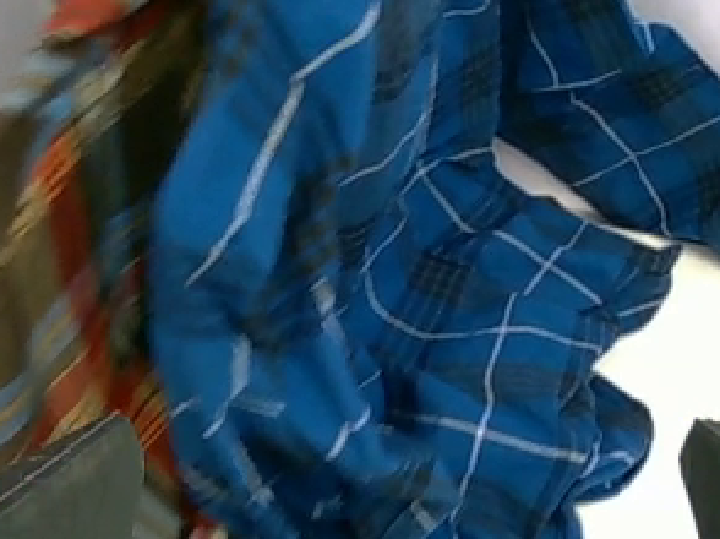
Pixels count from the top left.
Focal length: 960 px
the blue shirt at x=402, y=268 camera range: 65.5 cm
the surface at x=510, y=442 or the surface at x=42, y=412 in front: The surface at x=42, y=412
farther from lens, the surface at x=356, y=295 or the surface at x=194, y=415: The surface at x=356, y=295
the surface at x=473, y=42 distance from viewpoint: 63.9 cm
depth of the surface at x=532, y=444: 52.0 cm
